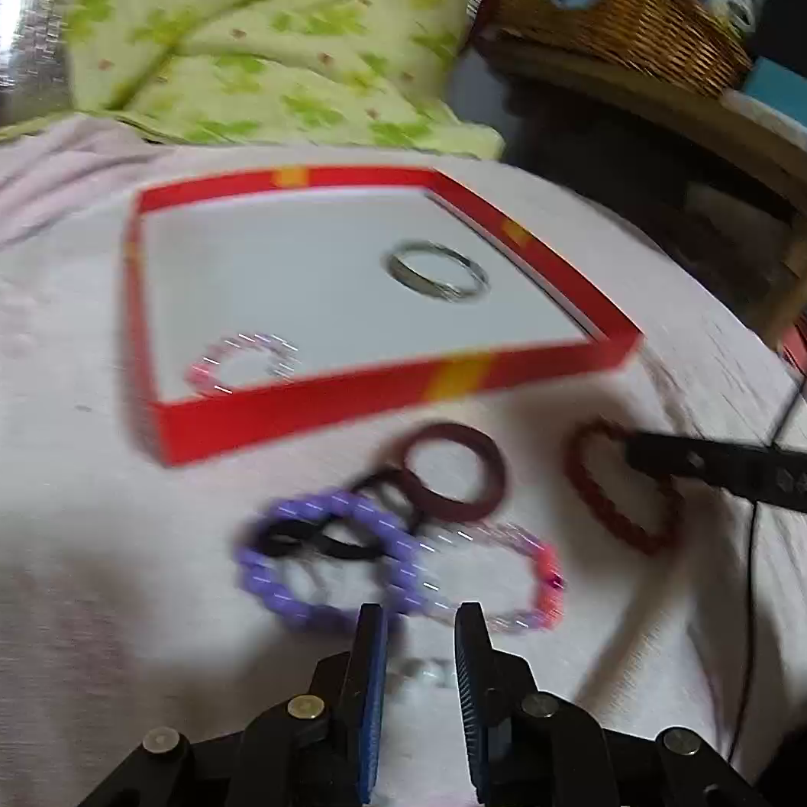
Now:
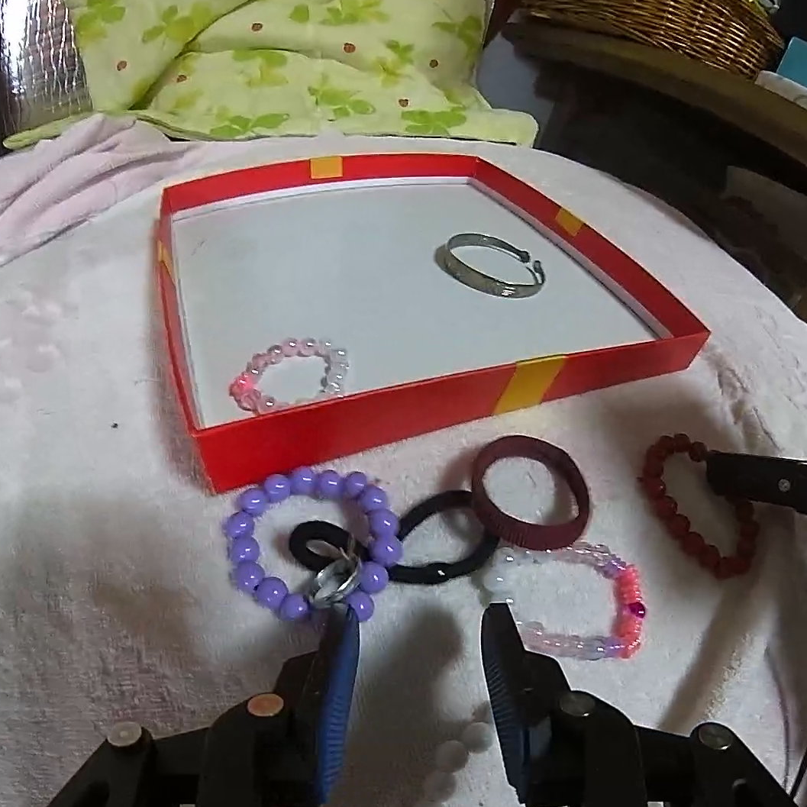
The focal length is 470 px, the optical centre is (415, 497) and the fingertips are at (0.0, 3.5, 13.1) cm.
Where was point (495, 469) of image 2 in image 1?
[423, 450]
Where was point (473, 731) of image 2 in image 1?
[397, 684]
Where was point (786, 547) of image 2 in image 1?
[710, 529]
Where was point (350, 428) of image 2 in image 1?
[294, 410]
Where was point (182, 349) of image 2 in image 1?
[149, 340]
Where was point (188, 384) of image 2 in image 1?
[153, 372]
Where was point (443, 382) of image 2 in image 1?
[381, 371]
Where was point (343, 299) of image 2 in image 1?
[296, 298]
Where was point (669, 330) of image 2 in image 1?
[603, 331]
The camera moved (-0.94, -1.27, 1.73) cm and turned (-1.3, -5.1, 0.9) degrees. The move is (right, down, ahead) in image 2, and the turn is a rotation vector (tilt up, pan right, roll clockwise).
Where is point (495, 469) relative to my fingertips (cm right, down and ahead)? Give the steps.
Same point in image 1: (423, 450)
Lens distortion: small
Without the rotation = (423, 450) rotated by (1.3, 5.1, -0.9) degrees = (464, 438)
Parallax in x = 464 - 495 = -31 px
Pixels from centre = 464 - 415 = 49 px
Depth = (focal length * move right - pixels from centre * move ahead) / parallax = (470 * (-0.94) - 49 * 1.73) / (-31) = (-441.8 - 84.77) / (-31) = -526.57 / (-31) = 17.0 cm
Right of the camera = (x - centre x) * depth / focal length = (495 - 415) * 17.0 / 470 = 2.9 cm
Down from the camera = (y - centre y) * depth / focal length = (469 - 497) * 17.0 / 470 = -1.0 cm
From the fingertips = (right, down, depth) - fingertips = (2.9, -1.0, 17.0) - (0.0, 3.5, 13.1) = (2.9, -4.5, 3.9) cm
If I closed now, would that point be between the fingertips? no
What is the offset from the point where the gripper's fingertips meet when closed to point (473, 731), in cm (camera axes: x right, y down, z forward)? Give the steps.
Same point in image 1: (397, 684)
Lens distortion: too large to triangulate
Depth by eye: about 12.3 cm
Right of the camera: about 1.7 cm
Down from the camera: about 6.8 cm
From the fingertips = (right, down, depth) - fingertips = (1.7, 6.8, 12.3) - (0.0, 3.5, 13.1) = (1.7, 3.3, -0.8) cm
If I closed now, would that point be between the fingertips? no
